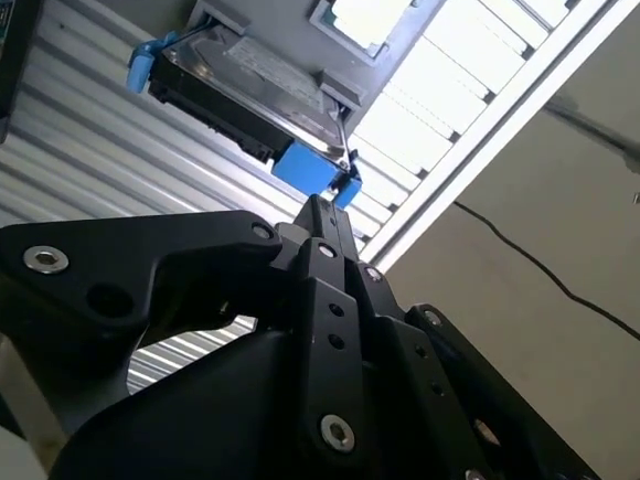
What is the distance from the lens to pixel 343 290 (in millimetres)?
106

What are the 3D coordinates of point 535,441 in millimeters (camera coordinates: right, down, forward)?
(42, 39, 86)

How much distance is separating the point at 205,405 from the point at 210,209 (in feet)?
1.128

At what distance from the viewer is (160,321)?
9.2cm

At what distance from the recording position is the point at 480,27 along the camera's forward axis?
12.47 inches

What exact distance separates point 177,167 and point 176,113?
0.155 feet

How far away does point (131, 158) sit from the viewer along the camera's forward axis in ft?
1.199

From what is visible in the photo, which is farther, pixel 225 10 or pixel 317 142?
pixel 225 10

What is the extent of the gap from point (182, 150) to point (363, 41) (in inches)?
6.70

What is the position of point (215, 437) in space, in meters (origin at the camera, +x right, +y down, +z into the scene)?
(-0.015, 0.028, 0.062)

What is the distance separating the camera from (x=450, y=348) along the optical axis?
0.106 m

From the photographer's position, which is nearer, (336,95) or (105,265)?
(105,265)

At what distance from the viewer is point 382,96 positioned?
34.2 cm

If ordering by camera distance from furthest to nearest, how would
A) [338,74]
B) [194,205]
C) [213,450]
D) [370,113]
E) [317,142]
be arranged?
1. [194,205]
2. [370,113]
3. [338,74]
4. [317,142]
5. [213,450]

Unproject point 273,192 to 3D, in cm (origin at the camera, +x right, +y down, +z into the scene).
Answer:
(-4.2, -4.2, 38.6)

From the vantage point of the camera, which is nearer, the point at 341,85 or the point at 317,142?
the point at 317,142

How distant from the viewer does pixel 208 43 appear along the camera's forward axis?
218 millimetres

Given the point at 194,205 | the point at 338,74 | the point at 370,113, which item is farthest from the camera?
the point at 194,205

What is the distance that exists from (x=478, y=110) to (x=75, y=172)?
343mm

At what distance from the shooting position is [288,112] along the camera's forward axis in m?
0.213

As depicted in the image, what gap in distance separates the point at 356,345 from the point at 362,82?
281mm

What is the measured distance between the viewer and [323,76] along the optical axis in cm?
31.4

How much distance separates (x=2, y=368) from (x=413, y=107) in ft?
1.086
